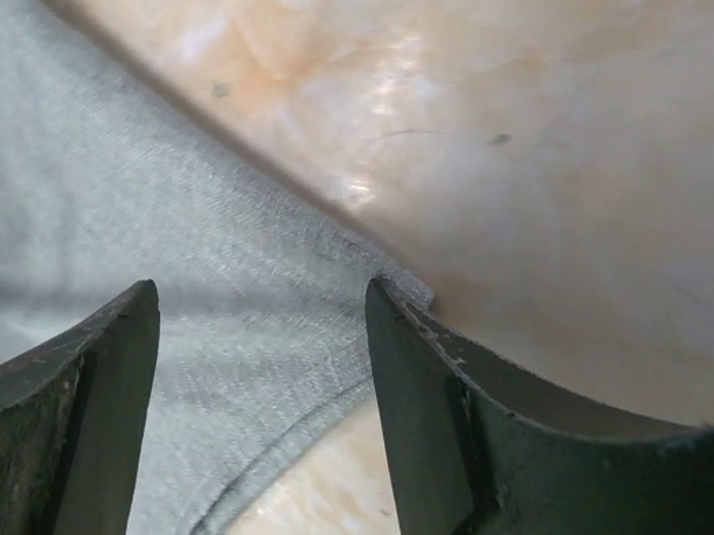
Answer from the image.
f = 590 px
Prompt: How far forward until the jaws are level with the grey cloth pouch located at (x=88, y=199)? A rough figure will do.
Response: 3 inches

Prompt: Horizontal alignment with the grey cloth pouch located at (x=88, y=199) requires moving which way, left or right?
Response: left

